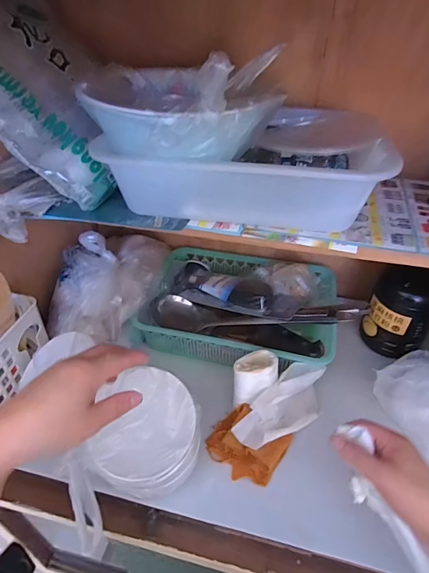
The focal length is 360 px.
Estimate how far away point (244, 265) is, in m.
0.601
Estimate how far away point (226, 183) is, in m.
0.415
